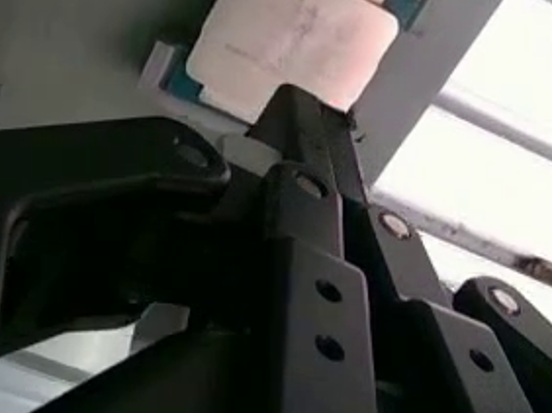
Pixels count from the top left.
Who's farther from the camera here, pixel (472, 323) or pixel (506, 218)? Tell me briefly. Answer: Probably pixel (506, 218).
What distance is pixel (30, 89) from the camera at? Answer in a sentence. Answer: That's 21.3 cm.
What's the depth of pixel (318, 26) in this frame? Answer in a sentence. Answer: The camera is 18.7 cm from pixel (318, 26).
